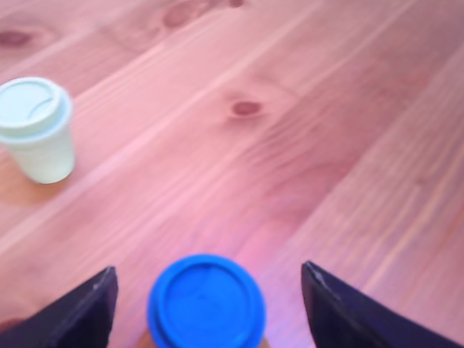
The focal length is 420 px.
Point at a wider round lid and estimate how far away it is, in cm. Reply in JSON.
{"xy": [207, 314], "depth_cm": 12.6}
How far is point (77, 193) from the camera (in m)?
0.198
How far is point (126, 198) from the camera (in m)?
0.197
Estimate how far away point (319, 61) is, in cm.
25.6
